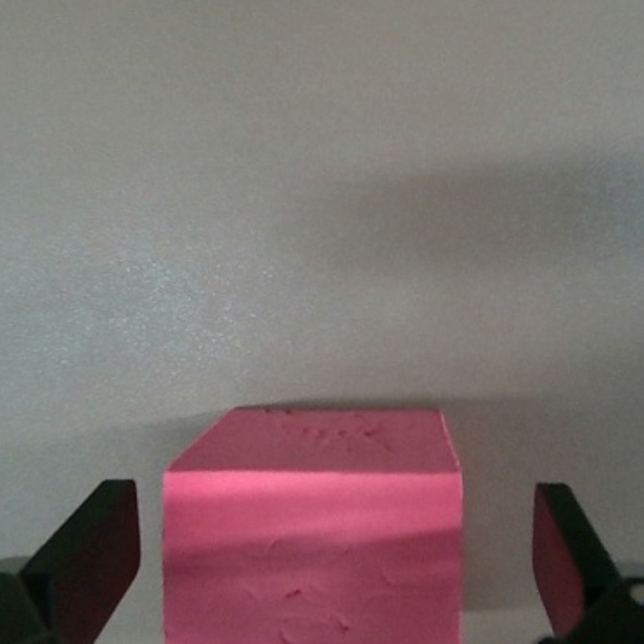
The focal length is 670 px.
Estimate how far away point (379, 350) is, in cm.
19.4
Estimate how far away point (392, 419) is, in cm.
18.3
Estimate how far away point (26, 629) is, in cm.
9.2
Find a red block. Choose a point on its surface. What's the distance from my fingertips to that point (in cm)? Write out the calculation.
Where the fingertips would meet: pixel (335, 520), depth ≈ 16.4 cm
Red block: pixel (312, 554), depth ≈ 13.5 cm
Forward = object depth - fingertip depth = 13.5 - 16.4 = -2.9 cm
Right of the fingertips ≈ -0.3 cm
Down from the fingertips ≈ -0.4 cm
Total distance = √(forward² + right² + down²) = √((-2.9)² + (-0.3)² + (-0.4)²) = 2.9 cm
